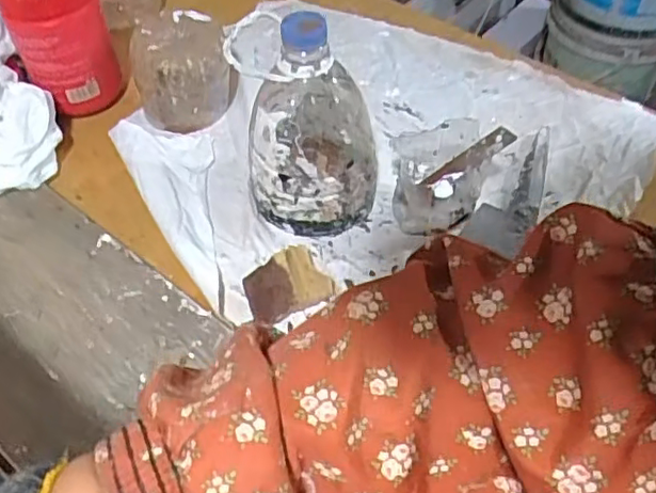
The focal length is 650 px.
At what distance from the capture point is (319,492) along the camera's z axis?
0.247 metres

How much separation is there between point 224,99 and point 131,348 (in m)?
0.274

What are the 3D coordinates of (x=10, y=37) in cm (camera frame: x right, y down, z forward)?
(-30.1, -19.8, 60.2)

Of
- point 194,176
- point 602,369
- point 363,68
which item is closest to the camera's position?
point 602,369

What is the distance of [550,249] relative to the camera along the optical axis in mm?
249

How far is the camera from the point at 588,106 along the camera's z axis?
0.616 m

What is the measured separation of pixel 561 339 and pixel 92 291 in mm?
370

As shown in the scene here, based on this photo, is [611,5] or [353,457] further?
[611,5]

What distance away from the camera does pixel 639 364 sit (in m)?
0.216

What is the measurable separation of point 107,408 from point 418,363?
277 millimetres

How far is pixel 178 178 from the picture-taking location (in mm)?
573

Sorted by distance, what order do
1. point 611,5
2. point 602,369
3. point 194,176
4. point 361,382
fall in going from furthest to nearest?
1. point 611,5
2. point 194,176
3. point 361,382
4. point 602,369

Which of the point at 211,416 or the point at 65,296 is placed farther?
the point at 65,296

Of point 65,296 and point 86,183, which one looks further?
point 86,183

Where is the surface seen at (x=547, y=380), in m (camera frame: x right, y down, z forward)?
(0.077, 0.047, 0.235)

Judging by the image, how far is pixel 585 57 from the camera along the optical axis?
1.376 m

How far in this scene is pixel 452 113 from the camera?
2.020 feet

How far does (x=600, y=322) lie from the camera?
0.220m

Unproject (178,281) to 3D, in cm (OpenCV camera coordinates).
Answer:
(-11.7, 2.7, 51.1)

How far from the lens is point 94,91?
2.046 feet

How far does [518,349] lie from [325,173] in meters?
0.266

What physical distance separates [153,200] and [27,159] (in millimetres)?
128

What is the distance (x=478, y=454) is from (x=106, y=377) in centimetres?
29.3
